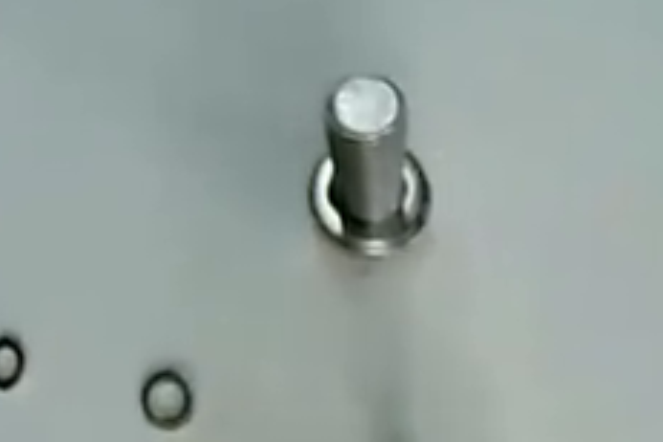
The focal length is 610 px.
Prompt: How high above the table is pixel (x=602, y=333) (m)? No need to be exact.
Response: 0.00 m

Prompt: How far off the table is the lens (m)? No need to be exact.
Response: 0.18 m

